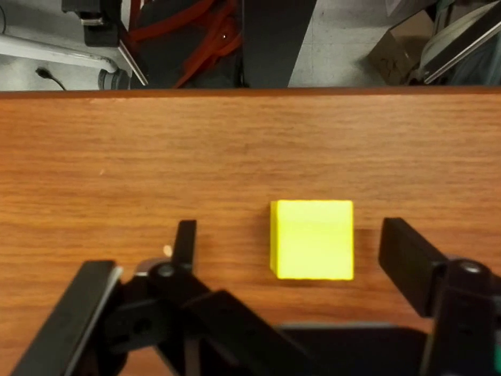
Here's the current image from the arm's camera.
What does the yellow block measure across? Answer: The yellow block: about 3.5 cm.
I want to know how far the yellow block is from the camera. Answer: I'd estimate 16.7 cm.
